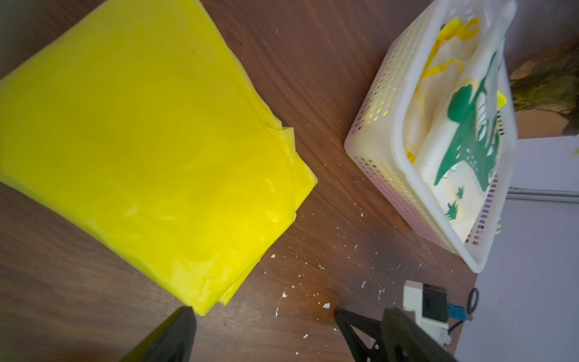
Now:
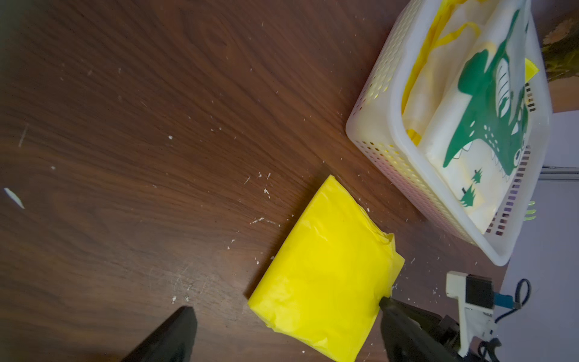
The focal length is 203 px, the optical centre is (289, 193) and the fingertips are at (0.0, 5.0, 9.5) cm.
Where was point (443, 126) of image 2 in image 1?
[435, 149]
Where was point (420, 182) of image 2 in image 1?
[412, 197]
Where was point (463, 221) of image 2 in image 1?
[448, 232]
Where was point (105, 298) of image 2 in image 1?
[101, 290]
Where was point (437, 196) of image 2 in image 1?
[426, 210]
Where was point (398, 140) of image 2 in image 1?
[398, 161]
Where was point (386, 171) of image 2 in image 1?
[380, 185]
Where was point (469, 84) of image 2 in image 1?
[457, 114]
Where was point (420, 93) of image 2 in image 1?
[413, 117]
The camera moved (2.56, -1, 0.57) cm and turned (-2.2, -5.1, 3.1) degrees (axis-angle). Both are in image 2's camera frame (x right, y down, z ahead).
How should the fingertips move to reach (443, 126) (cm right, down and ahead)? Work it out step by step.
In image 1: (435, 149)
Lens distortion: small
With the camera's turn undone = (435, 149) rotated by (2.2, 5.1, -3.1) degrees = (463, 128)
Shift in x = 463 - 443 = 20 px
Pixels from centre = 463 - 289 = 174 px
Depth = (focal length * move right - pixels from centre * move ahead) / shift = (203 * 2.56 - 174 * 0.57) / 20 = (519.68 - 99.18) / 20 = 420.5 / 20 = 21.0 cm
Right of the camera ~ 15.9 cm
Down from the camera ~ -6.6 cm
Offset = (right, down, depth) - fingertips = (15.9, -6.6, 21.0) - (0.0, 5.0, 9.5) = (15.9, -11.6, 11.5) cm
If I closed now, would that point be between the fingertips? no
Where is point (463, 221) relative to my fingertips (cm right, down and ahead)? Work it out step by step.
In image 1: (448, 232)
Lens distortion: small
With the camera's turn undone = (448, 232) rotated by (2.2, 5.1, -3.1) degrees = (480, 217)
Shift in x = 480 - 463 = 17 px
Pixels from centre = 480 - 289 = 191 px
Depth = (focal length * move right - pixels from centre * move ahead) / shift = (203 * 2.56 - 191 * 0.57) / 17 = (519.68 - 108.87) / 17 = 410.81 / 17 = 24.2 cm
Right of the camera ~ 20.8 cm
Down from the camera ~ 3.1 cm
Offset = (right, down, depth) - fingertips = (20.8, 3.1, 24.2) - (0.0, 5.0, 9.5) = (20.8, -1.9, 14.7) cm
If I closed now, would that point be between the fingertips? no
